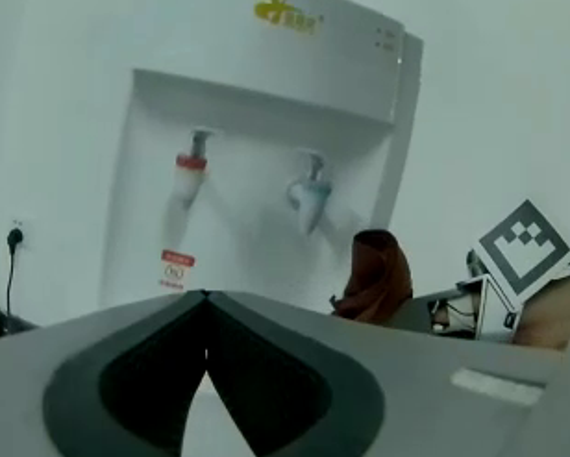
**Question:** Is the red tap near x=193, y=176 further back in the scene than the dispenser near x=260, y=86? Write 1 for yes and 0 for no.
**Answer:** 1

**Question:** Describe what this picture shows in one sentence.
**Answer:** A gripper is in front of a white water dispenser with two taps, with a reddish-brown object and a black-and-white square marker off to the right.

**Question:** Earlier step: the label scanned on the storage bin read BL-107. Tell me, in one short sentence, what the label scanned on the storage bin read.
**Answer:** The storage bin label read BL-107.

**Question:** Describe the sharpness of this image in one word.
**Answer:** Blurry

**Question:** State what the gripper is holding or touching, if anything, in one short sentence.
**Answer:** The gripper does not appear to be holding anything.

